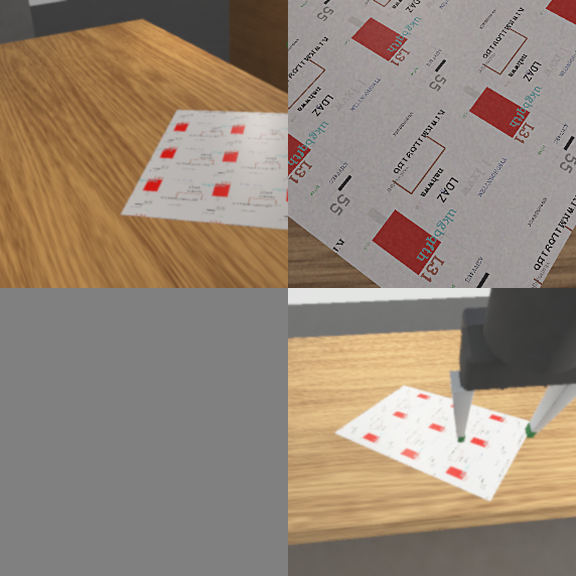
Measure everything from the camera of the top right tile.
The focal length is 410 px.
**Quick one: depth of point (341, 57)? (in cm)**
The distance from the camera to point (341, 57) is 23.9 cm.

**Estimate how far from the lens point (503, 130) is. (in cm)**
The camera is separated from point (503, 130) by 21.7 cm.

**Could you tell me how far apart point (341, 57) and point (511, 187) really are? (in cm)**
The distance separating point (341, 57) and point (511, 187) is roughly 12.1 cm.

